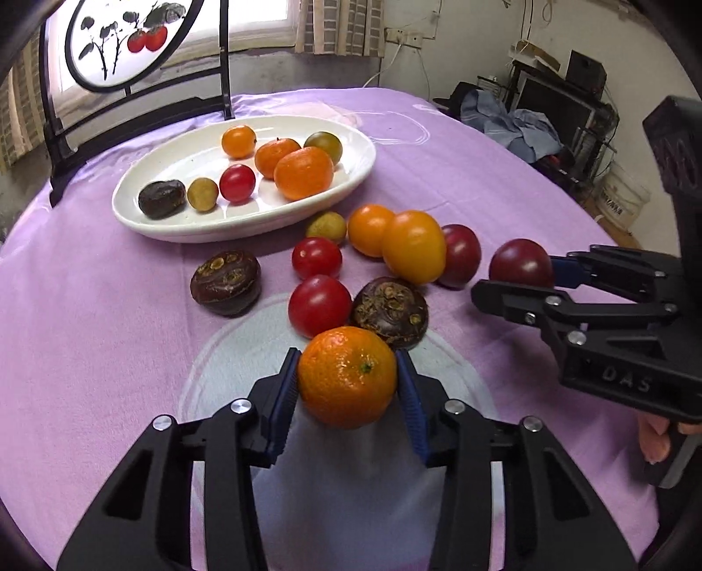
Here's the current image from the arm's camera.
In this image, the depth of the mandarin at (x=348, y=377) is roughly 3.7 inches.
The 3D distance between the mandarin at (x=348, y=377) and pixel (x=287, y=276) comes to 3.5 inches.
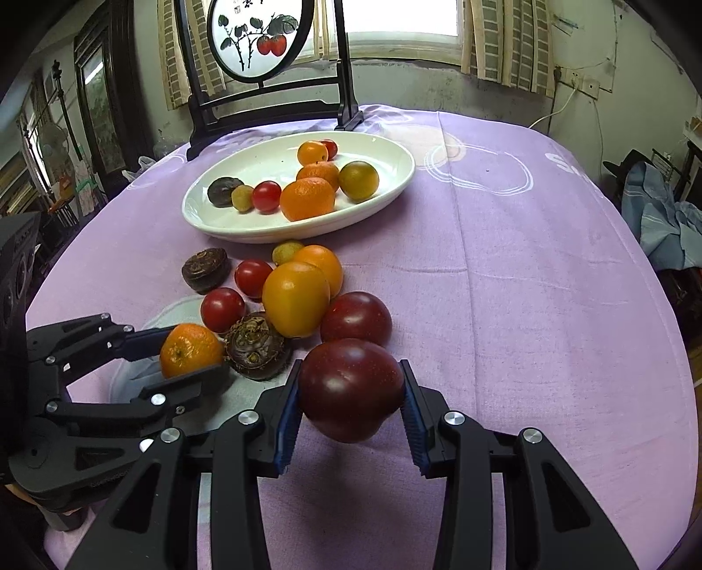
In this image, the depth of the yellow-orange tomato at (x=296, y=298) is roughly 5.3 inches.
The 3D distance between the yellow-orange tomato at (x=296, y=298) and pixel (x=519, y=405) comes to 5.4 inches.
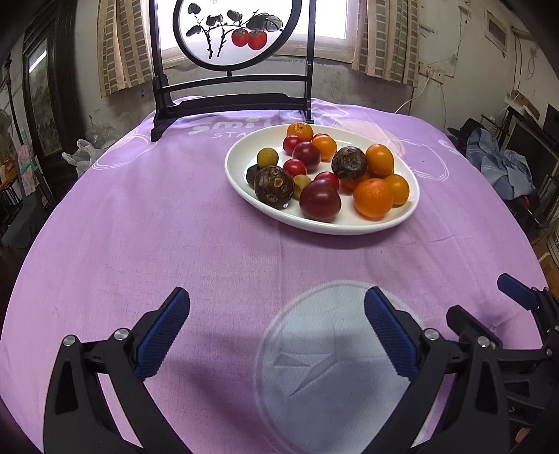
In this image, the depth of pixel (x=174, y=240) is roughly 8.3 inches.
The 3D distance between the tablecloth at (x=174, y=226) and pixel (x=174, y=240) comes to 0.8 inches.
